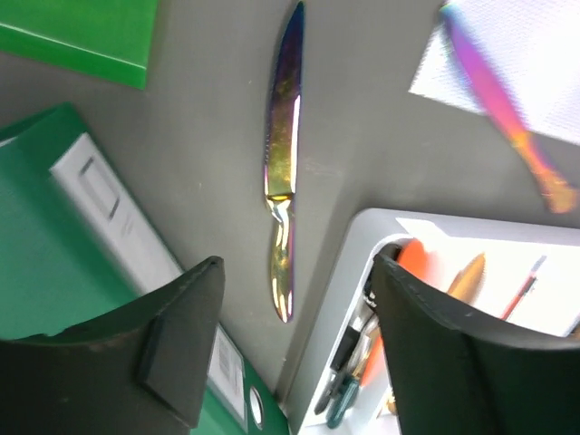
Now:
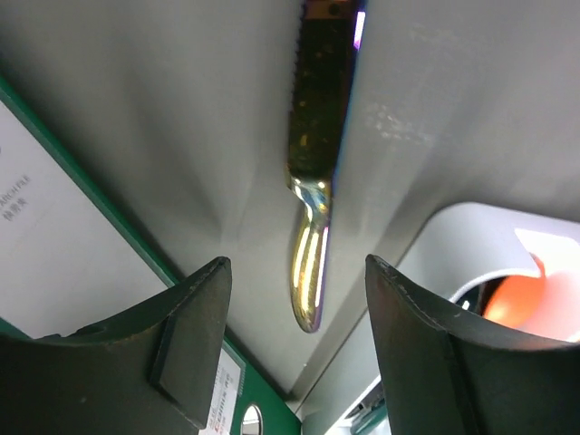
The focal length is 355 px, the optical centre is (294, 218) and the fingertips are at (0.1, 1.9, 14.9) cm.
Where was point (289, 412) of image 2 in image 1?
[278, 409]
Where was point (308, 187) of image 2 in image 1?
[278, 207]
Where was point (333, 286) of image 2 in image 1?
[299, 280]
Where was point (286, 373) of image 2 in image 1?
[270, 370]
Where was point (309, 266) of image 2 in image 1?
[283, 263]
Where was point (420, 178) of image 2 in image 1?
[340, 196]
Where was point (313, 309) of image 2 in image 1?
[287, 298]
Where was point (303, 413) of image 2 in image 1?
[287, 411]
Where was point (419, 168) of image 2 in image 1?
[338, 190]
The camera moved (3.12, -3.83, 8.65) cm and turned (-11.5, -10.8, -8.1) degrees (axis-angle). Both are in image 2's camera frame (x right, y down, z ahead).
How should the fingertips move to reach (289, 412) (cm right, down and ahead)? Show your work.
Match in image 1: (278, 409)
Lens distortion: small
Without the rotation = (278, 409) rotated by (11.5, 10.8, 8.1) degrees = (324, 326)
Disparity in y = 326 − 412 = -86 px
Pixels from centre = 326 − 218 = 108 px
Depth = (focal length × move down − pixels from centre × move ahead) / disparity = (355 × (-3.83) − 108 × 8.65) / (-86) = (-1359.65 − 934.2) / (-86) = -2293.85 / (-86) = 26.7 cm
Right of the camera ≈ -0.4 cm
Down from the camera ≈ 14.8 cm
From the fingertips = (right, down, depth) − fingertips = (-0.4, 14.8, 26.7) − (0.1, 1.9, 14.9) = (-0.5, 12.9, 11.8) cm
Between the fingers? no
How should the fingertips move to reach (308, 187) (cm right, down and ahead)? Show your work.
Match in image 1: (278, 207)
Lens distortion: small
Without the rotation = (278, 207) rotated by (11.5, 10.8, 8.1) degrees = (353, 136)
Disparity in y = 136 − 187 = -51 px
Pixels from centre = 136 − 218 = -82 px
Depth = (focal length × move down − pixels from centre × move ahead) / disparity = (355 × (-3.83) − (-82) × 8.65) / (-51) = (-1359.65 − (-709.3)) / (-51) = -650.35 / (-51) = 12.8 cm
Right of the camera = (x − centre x) × depth / focal length = (308 − 294) × 12.8 / 355 = 0.5 cm
Down from the camera = (y − centre y) × depth / focal length = (187 − 218) × 12.8 / 355 = -1.1 cm
From the fingertips = (right, down, depth) − fingertips = (0.5, -1.1, 12.8) − (0.1, 1.9, 14.9) = (0.4, -3.0, -2.1) cm
Between the fingers? no
